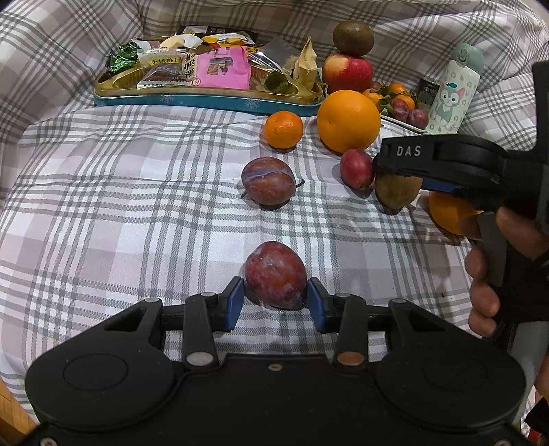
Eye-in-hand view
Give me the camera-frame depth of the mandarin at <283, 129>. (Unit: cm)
23.3cm.
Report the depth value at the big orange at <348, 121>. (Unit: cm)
23.2cm.
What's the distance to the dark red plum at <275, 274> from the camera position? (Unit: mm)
138mm.
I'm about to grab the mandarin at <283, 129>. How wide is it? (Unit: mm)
39mm.
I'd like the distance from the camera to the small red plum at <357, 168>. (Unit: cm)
22.1cm.
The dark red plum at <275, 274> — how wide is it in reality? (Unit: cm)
3.7cm.
